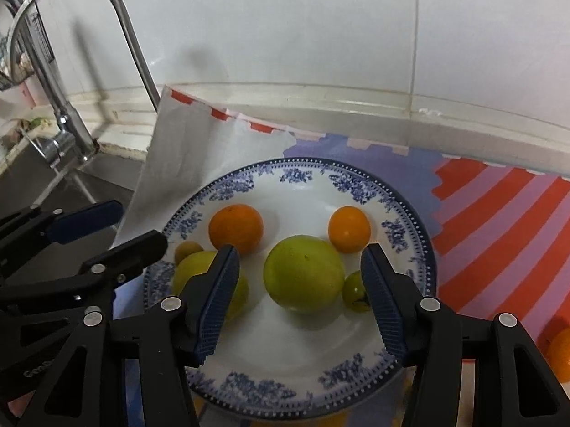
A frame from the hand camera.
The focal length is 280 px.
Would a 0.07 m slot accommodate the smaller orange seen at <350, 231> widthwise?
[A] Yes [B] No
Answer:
A
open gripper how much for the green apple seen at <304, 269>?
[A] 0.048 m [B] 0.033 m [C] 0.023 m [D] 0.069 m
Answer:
A
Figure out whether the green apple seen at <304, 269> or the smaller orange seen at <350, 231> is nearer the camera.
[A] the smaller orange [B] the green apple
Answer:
B
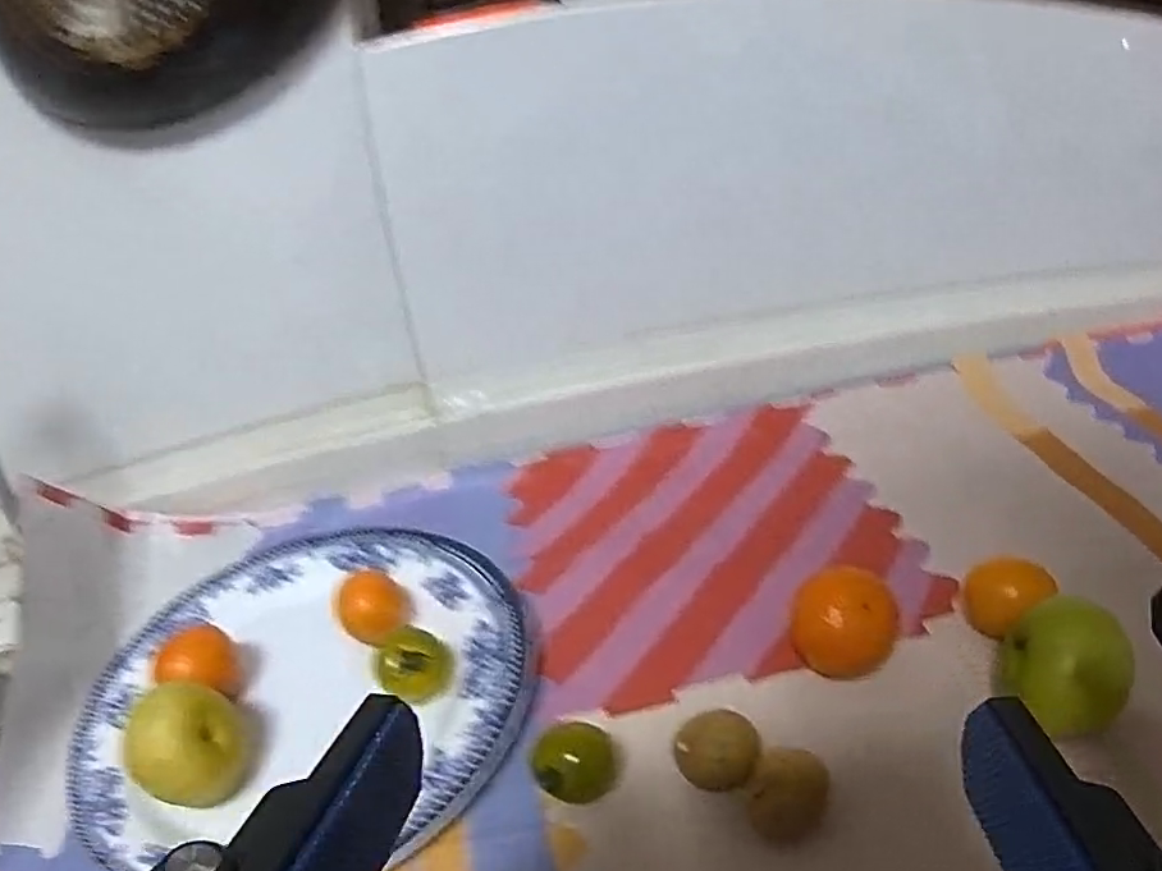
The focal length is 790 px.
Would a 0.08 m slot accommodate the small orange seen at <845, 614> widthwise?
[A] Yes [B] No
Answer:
A
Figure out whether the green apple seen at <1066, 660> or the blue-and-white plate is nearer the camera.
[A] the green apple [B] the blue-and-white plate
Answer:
A
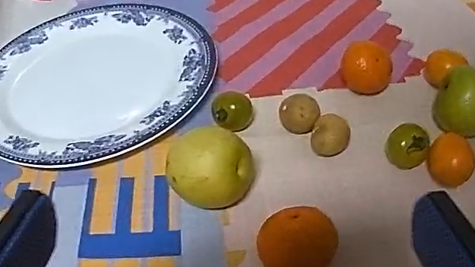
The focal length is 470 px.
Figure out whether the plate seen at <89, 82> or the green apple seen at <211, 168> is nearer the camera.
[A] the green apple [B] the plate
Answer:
A
